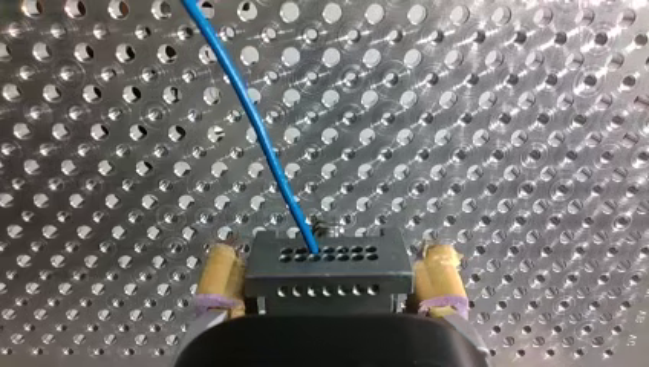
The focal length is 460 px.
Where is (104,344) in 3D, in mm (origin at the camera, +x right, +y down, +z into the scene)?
(-144, 96, 300)

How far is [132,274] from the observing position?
27.8 centimetres

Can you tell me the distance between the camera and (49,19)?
0.714ft

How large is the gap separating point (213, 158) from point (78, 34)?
3.36 inches

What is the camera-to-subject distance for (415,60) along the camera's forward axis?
230 millimetres

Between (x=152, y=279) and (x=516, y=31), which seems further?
(x=152, y=279)

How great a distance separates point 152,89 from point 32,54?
0.189 ft

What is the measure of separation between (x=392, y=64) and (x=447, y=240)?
4.34 inches

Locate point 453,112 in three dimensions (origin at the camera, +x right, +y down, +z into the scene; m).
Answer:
(0.067, -0.044, 0.243)

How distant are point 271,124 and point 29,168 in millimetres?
133

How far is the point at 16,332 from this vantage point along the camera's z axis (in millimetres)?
293

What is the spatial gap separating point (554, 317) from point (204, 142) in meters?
0.247

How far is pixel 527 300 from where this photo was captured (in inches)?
11.68

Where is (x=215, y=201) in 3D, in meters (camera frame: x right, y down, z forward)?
(-0.063, 0.003, 0.261)

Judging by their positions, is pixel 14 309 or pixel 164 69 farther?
pixel 14 309

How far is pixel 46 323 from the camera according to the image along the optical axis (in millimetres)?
291

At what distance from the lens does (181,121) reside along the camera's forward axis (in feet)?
0.787

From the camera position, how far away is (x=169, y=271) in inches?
10.96

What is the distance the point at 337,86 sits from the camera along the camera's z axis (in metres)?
0.235

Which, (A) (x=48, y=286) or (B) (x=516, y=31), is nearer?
(B) (x=516, y=31)

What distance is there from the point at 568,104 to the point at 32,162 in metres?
0.285
